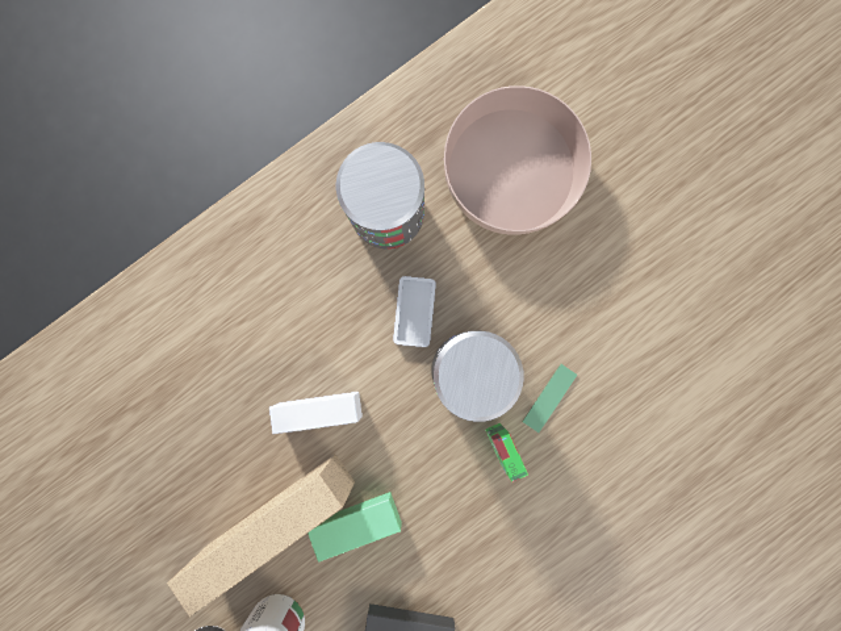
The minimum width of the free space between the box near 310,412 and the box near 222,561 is 32 mm.
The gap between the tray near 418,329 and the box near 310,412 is 61 mm.
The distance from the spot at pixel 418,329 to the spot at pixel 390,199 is 151 mm.
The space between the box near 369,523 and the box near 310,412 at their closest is 79 mm.
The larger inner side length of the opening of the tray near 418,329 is 60 mm.
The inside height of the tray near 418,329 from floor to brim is 8 mm.
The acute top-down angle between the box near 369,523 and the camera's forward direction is 73 deg.
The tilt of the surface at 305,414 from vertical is 90 deg.
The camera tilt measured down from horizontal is 87 deg.
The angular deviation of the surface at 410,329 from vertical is 90 deg.
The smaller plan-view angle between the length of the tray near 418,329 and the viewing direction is 9 deg.
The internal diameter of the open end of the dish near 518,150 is 135 mm.
